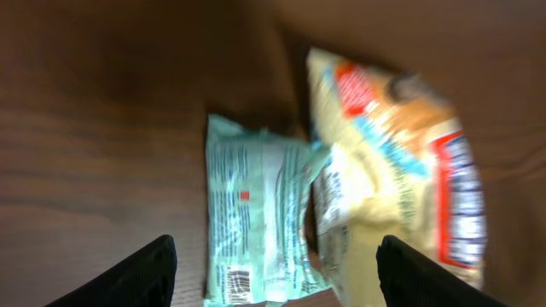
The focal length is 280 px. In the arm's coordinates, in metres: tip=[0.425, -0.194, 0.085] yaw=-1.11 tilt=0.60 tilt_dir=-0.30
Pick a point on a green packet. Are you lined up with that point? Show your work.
Green packet: at (264, 165)
Going straight down, the gripper lands at: (218, 205)
Gap right in the image ≈ 0.023 m
Gap up in the image ≈ 0.024 m
Image right, in the arm's axes = (cos(yaw), sin(yaw)) = (cos(-1.11), sin(-1.11)) = (0.445, -0.896)
Image up, in the arm's axes = (-sin(yaw), cos(yaw)) = (0.896, 0.445)
Move = gap right · image right + gap up · image up = 0.023 · (0.445, -0.896) + 0.024 · (0.896, 0.445) = (0.032, -0.010) m
New position = tip + move = (0.425, -0.194) + (0.032, -0.010) = (0.457, -0.204) m
Distance to move = √(0.032² + (-0.010)²) = 0.034 m
Lined up (within 0.02 m)? 0.034 ≥ 0.02, so no
